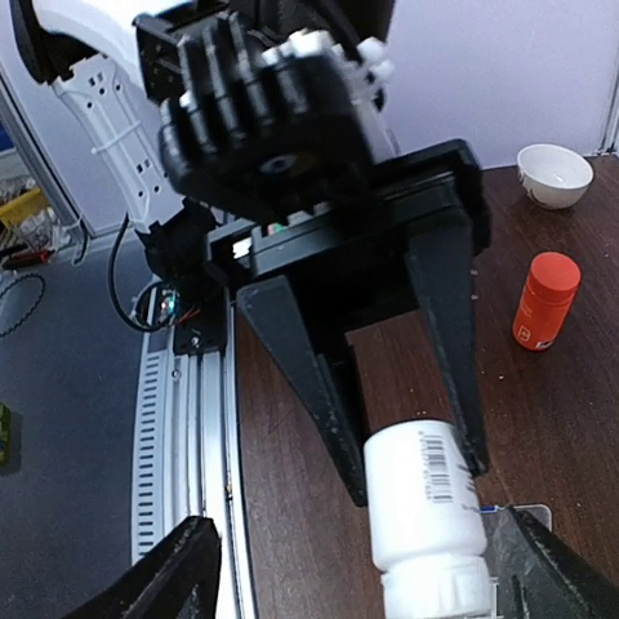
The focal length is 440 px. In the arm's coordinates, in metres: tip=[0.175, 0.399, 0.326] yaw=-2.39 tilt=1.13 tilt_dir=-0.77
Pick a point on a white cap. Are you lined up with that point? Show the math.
White cap: pixel (442, 586)
Spot straight below the gripper: (363, 550)
Gap right in the image ≈ 0.020 m
Gap up in the image ≈ -0.012 m
Image right, in the arm's axes = (cos(yaw), sin(yaw)) = (cos(-2.39), sin(-2.39)) = (-0.731, -0.683)
Image up, in the arm's axes = (-sin(yaw), cos(yaw)) = (0.683, -0.731)
Move = gap right · image right + gap up · image up = 0.020 · (-0.731, -0.683) + (-0.012) · (0.683, -0.731) = (-0.023, -0.005) m
New position = tip + move = (0.175, 0.399) + (-0.023, -0.005) = (0.152, 0.394) m
Length of the move = √((-0.023)² + (-0.005)²) = 0.024 m
Lined up (within 0.02 m)? 0.024 ≥ 0.02, so no
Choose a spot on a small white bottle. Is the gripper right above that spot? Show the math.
Small white bottle: pixel (428, 540)
Spot straight below the gripper: (363, 550)
Gap right in the image ≈ 0.017 m
Gap up in the image ≈ 0.001 m
Image right, in the arm's axes = (cos(yaw), sin(yaw)) = (cos(-2.39), sin(-2.39)) = (-0.731, -0.683)
Image up, in the arm's axes = (-sin(yaw), cos(yaw)) = (0.683, -0.731)
Move = gap right · image right + gap up · image up = 0.017 · (-0.731, -0.683) + 0.001 · (0.683, -0.731) = (-0.012, -0.012) m
New position = tip + move = (0.175, 0.399) + (-0.012, -0.012) = (0.163, 0.387) m
Length of the move = √((-0.012)² + (-0.012)²) = 0.017 m
Lined up (within 0.02 m)? 0.017 < 0.02, so yes
